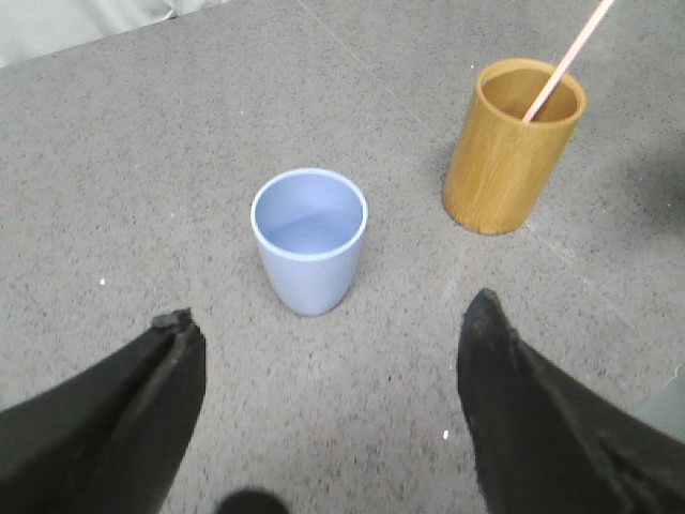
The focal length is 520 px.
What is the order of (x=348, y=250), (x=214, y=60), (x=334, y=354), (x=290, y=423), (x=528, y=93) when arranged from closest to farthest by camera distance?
(x=348, y=250)
(x=290, y=423)
(x=334, y=354)
(x=528, y=93)
(x=214, y=60)

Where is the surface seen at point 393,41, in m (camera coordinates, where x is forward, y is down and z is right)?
(0.648, -0.236, 0.061)

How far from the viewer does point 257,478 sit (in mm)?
351

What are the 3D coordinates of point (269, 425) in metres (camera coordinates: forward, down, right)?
(0.372, 0.136, -0.052)

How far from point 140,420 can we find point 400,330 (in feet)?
1.137

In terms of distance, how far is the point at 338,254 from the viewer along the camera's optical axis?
331 mm

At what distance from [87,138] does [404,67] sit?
354mm

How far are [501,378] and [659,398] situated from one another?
1.213 feet

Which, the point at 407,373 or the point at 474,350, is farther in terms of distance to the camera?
the point at 407,373

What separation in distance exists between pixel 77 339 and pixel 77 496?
38.0 cm

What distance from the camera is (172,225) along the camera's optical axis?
473 millimetres

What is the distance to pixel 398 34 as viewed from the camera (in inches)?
25.83

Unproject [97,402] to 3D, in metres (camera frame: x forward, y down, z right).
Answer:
(0.074, 0.024, -0.035)

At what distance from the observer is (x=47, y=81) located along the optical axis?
585mm

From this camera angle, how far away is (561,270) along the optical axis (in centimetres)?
45.4

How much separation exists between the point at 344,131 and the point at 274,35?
0.186 metres

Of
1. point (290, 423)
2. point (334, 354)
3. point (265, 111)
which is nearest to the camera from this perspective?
point (290, 423)

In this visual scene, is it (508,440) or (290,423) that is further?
(290,423)

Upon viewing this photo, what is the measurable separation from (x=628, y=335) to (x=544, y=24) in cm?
43.5

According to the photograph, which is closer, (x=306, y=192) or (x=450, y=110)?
(x=306, y=192)

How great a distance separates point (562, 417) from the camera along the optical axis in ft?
0.256

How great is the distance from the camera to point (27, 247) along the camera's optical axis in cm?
45.5

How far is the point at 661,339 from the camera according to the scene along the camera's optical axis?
1.370ft
